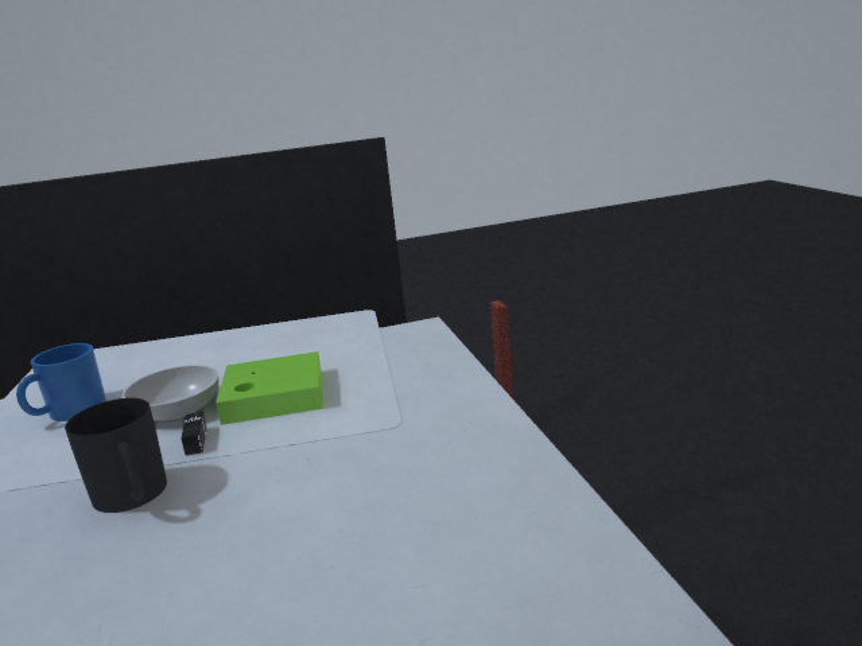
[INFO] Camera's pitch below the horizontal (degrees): 20
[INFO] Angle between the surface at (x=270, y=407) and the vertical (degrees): 0
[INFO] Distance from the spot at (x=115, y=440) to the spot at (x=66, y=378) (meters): 0.271
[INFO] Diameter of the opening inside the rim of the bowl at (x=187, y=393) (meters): 0.111
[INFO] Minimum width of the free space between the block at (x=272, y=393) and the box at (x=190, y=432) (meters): 0.016
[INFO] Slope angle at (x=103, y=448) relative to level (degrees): 89
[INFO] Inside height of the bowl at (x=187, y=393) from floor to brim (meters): 0.032
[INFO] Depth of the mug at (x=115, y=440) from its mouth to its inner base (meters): 0.086
